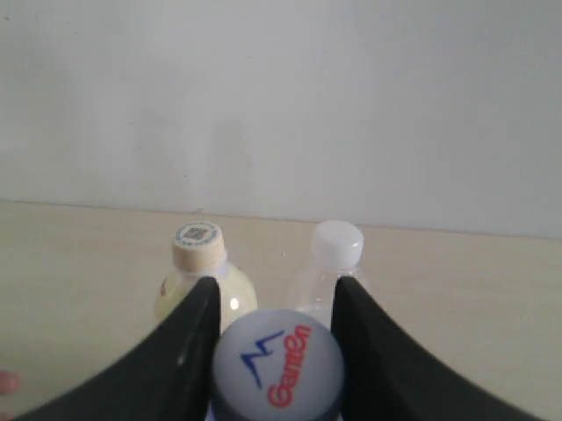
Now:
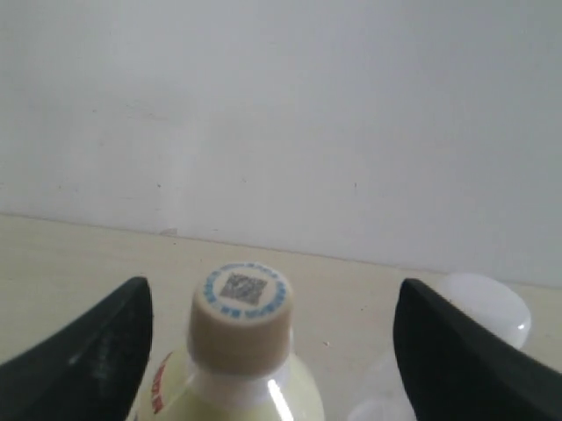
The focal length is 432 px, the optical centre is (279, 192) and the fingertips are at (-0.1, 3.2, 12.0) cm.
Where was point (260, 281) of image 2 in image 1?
[204, 230]
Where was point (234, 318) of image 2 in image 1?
[188, 246]
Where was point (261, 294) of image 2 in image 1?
[203, 235]
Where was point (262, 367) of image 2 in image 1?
[205, 269]
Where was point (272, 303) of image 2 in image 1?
[208, 239]
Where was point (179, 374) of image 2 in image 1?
[173, 280]
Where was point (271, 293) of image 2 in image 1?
[208, 235]
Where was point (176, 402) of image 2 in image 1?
[171, 291]
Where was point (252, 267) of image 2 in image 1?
[202, 223]
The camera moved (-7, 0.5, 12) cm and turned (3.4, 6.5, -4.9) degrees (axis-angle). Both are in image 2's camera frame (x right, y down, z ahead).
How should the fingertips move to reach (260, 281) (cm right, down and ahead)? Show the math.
Same point in image 1: (204, 230)
Lens distortion: small
Without the rotation = (204, 230) rotated by (-3.4, -6.5, 4.9) degrees = (147, 248)
Disparity in x = 147 − 260 = -113 px
Pixels from centre = 147 − 279 = -132 px
Depth = (focal length × move right − pixels from centre × move ahead) / disparity = (432 × (-7) − (-132) × 12) / (-113) = (-3024 − (-1584)) / (-113) = -1440 / (-113) = 12.7 cm
Right of the camera = (x − centre x) × depth / focal length = (260 − 279) × 12.7 / 432 = -0.6 cm
Down from the camera = (y − centre y) × depth / focal length = (281 − 192) × 12.7 / 432 = 2.6 cm
Offset = (right, down, depth) − fingertips = (-0.6, 2.6, 12.7) − (-0.1, 3.2, 12.0) = (-0.5, -0.6, 0.7) cm
Would closing now pinch that exact spot? maybe
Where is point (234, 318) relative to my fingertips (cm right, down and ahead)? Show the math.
Same point in image 1: (188, 246)
Lens distortion: small
Without the rotation = (188, 246) rotated by (-3.4, -6.5, 4.9) degrees = (129, 264)
Disparity in x = 129 − 234 = -105 px
Pixels from centre = 129 − 279 = -150 px
Depth = (focal length × move right − pixels from centre × move ahead) / disparity = (432 × (-7) − (-150) × 12) / (-105) = (-3024 − (-1800)) / (-105) = -1224 / (-105) = 11.7 cm
Right of the camera = (x − centre x) × depth / focal length = (234 − 279) × 11.7 / 432 = -1.2 cm
Down from the camera = (y − centre y) × depth / focal length = (318 − 192) × 11.7 / 432 = 3.4 cm
Offset = (right, down, depth) − fingertips = (-1.2, 3.4, 11.7) − (-0.1, 3.2, 12.0) = (-1.1, 0.2, -0.3) cm
Would closing now pinch that exact spot? yes
